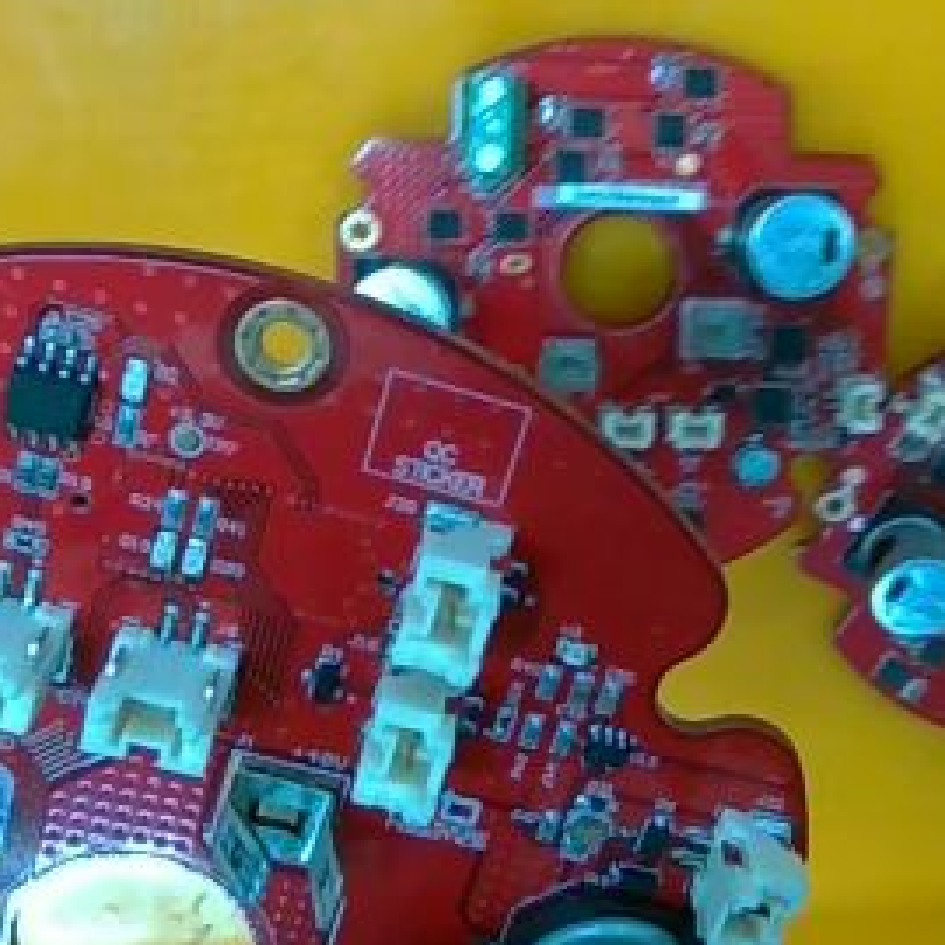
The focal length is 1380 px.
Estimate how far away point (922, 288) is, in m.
0.24
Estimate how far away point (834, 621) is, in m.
0.26
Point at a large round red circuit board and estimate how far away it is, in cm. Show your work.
Pixel: (771, 320)
Endpoints: (455, 105), (874, 414)
Size in pixels = √((874 − 455)² + (414 − 105)²) = 521 px
True size ≈ 8.5 cm
Distance = focal length × true size / size in pixels = 1380 × 8.5 / 521 = 22.5 cm
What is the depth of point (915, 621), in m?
0.24
